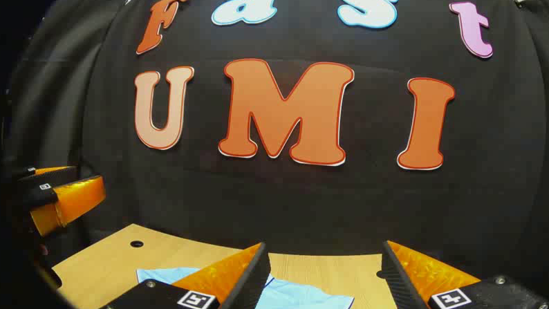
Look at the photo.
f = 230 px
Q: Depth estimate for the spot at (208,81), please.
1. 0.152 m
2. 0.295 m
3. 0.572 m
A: 3
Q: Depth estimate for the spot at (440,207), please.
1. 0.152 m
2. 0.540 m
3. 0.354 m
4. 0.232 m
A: 2
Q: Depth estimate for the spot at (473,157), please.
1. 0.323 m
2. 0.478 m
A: 2
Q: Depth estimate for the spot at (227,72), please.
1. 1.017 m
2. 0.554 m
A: 2
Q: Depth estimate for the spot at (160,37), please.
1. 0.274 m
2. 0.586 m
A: 2
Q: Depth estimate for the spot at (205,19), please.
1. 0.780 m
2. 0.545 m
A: 2
